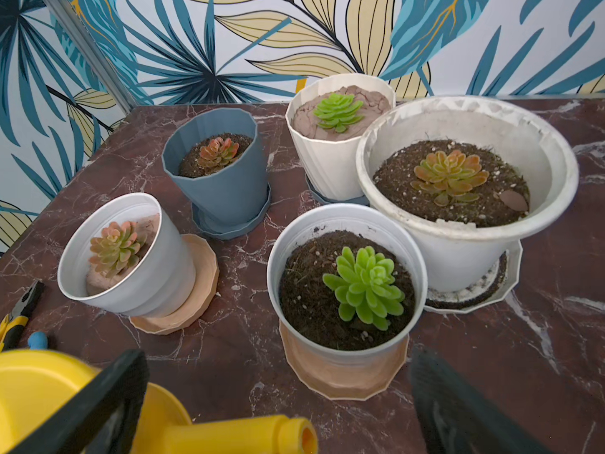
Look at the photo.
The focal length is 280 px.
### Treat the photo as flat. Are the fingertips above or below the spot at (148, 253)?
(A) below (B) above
A

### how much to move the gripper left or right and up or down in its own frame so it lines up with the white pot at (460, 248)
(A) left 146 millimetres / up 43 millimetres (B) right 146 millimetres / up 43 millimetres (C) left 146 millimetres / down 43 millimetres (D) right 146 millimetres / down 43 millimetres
D

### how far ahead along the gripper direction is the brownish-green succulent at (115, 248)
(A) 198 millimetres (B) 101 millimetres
A

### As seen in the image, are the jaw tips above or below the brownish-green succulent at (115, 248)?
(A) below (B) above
A

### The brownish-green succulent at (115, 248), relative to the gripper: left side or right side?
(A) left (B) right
A

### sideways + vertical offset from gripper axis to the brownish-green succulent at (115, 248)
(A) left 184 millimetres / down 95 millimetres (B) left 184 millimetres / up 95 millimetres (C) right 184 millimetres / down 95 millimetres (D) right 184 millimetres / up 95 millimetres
A

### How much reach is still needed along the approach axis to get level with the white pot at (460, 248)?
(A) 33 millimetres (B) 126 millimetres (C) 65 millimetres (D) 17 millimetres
B

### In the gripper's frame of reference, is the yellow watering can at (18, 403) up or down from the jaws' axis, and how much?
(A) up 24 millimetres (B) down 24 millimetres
B

